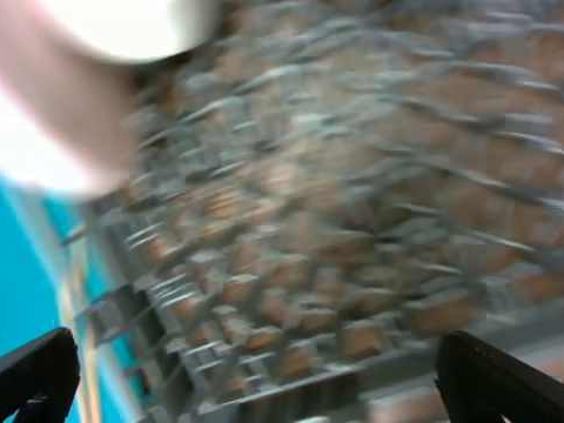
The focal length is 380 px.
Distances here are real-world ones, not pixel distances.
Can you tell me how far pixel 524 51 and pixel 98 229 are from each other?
14.23 inches

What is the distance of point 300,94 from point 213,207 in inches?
4.94

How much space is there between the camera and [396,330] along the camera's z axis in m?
0.34

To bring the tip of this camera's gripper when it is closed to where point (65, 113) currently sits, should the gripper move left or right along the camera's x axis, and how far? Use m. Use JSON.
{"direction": "left", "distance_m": 0.115}

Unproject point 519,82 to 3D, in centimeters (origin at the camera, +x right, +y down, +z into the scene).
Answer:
(17.5, -9.5, 29.1)

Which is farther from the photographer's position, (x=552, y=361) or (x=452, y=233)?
(x=452, y=233)

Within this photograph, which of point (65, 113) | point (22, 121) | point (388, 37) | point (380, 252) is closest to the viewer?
point (22, 121)

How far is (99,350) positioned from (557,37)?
0.41 m

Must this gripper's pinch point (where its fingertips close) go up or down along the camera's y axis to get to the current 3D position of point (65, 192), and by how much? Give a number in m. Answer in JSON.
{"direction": "up", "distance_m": 0.045}

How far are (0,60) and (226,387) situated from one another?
33.2cm

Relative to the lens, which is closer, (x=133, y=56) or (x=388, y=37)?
(x=133, y=56)

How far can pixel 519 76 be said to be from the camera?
0.953ft

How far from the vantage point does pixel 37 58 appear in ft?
0.67

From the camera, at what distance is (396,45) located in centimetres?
29.3

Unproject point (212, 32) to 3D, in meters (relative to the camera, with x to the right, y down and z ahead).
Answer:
(-0.058, -0.147, 0.308)

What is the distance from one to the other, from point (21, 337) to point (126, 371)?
0.21 metres

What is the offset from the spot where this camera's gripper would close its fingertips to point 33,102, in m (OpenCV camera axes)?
(-0.118, -0.089, 0.087)

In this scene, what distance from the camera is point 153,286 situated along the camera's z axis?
364 mm

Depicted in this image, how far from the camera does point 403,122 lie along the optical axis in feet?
1.01

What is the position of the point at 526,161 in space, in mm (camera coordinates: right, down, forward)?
(186, -38, 301)

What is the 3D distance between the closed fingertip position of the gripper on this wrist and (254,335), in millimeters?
282

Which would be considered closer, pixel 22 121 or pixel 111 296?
pixel 22 121

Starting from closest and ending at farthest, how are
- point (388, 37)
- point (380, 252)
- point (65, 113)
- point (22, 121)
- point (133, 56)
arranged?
point (22, 121), point (65, 113), point (133, 56), point (388, 37), point (380, 252)

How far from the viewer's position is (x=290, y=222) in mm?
338

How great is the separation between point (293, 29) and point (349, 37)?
1.76 inches

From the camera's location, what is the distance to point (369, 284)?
33.4cm

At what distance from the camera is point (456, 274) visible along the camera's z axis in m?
0.32
